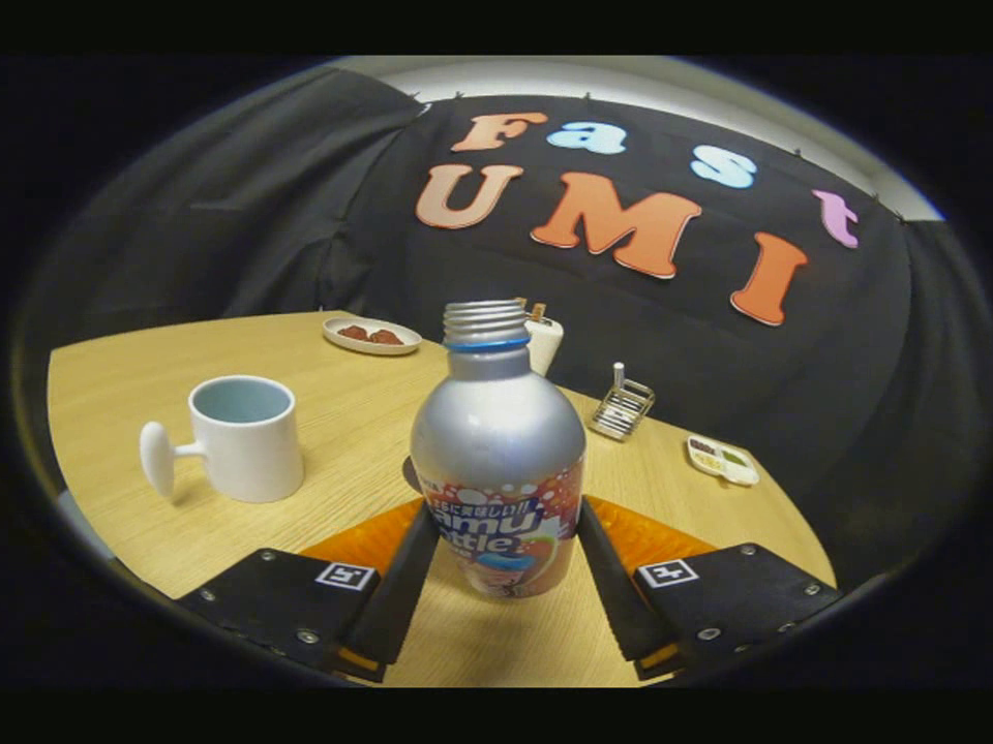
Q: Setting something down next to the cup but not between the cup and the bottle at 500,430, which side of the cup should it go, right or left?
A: left
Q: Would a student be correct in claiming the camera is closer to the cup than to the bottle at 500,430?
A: no
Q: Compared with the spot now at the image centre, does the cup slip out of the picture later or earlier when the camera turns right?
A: earlier
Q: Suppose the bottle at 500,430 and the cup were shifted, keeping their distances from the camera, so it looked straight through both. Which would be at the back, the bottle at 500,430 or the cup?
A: the cup
